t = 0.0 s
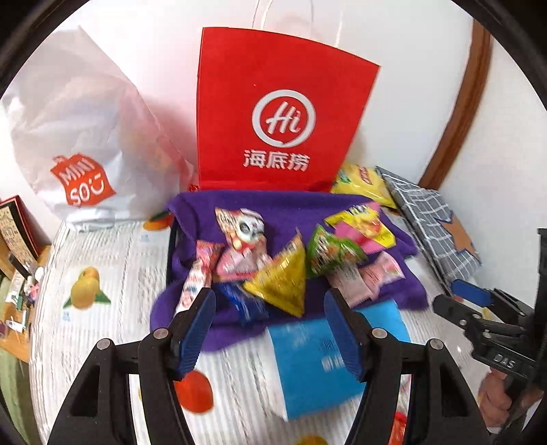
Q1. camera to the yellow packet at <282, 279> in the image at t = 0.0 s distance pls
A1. About 0.220 metres.

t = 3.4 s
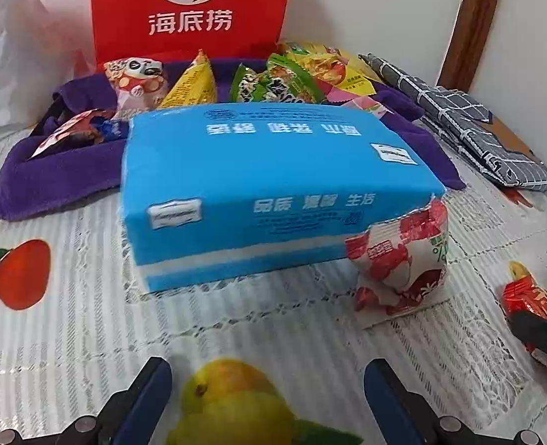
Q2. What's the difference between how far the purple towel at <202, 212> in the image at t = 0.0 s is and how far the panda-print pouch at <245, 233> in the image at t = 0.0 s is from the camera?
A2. About 0.068 metres.

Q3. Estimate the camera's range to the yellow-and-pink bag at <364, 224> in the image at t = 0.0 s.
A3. Roughly 0.283 metres.

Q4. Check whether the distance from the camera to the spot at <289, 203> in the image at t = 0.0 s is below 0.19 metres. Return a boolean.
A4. False

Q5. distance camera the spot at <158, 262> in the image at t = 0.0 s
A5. I'd estimate 0.248 metres.

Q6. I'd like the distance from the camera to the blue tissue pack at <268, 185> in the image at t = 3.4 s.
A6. Maybe 0.113 metres.

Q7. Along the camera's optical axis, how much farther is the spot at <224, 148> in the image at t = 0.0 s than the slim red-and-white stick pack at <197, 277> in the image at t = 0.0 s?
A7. 0.049 metres farther.

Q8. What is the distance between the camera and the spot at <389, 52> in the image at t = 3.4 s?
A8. Around 0.519 metres.

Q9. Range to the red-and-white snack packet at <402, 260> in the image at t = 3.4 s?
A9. Maybe 0.126 metres.

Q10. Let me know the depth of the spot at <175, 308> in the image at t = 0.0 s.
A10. Around 0.186 metres.

